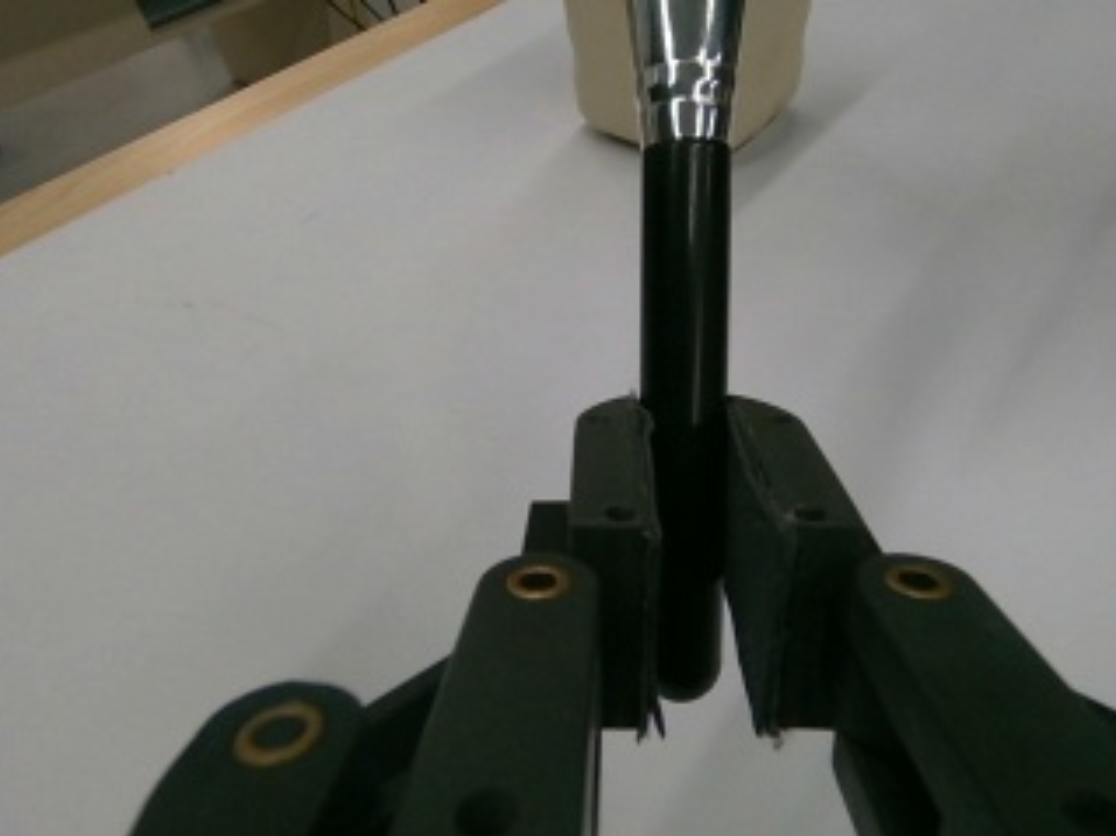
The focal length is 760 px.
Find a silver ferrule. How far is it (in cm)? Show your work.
Pixel: (669, 82)
Edge pixels: (638, 73), (732, 73)
Size in the image = 732 - 638 = 94 px
True size ~ 1.1 cm
Distance = focal length * true size / size in the image = 760 * 1.1 / 94 = 8.9 cm
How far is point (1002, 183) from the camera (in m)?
0.292
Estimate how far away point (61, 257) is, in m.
0.308
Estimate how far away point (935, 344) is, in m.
0.237
